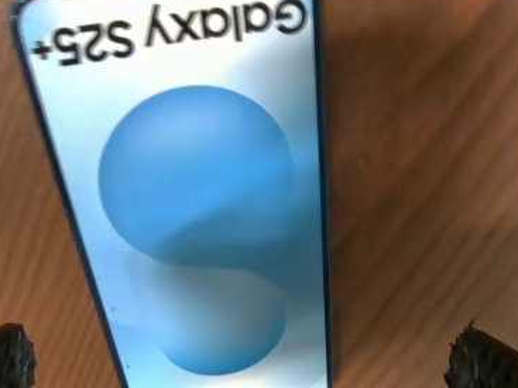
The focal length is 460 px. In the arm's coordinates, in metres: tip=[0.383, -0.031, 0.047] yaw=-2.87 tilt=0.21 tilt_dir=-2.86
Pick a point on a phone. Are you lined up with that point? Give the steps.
Phone: pixel (172, 57)
Spot straight below the gripper: (209, 230)
Offset right in the picture: about -0.008 m
Offset up in the picture: about 0.051 m
Picture right, in the arm's axes = (cos(yaw), sin(yaw)) = (cos(-2.87), sin(-2.87)) = (-0.963, -0.268)
Picture up, in the arm's axes = (-sin(yaw), cos(yaw)) = (0.268, -0.963)
Move = offset right * picture right + offset up * picture up = -0.008 * (-0.963, -0.268) + 0.051 * (0.268, -0.963) = (0.021, -0.047) m
Target = tip + move = (0.383, -0.031) + (0.021, -0.047) = (0.404, -0.078) m
Distance to move = sqrt(0.021^2 + (-0.047)^2) = 0.051 m
Lined up (within 0.02 m)? 0.051 >= 0.02, so no
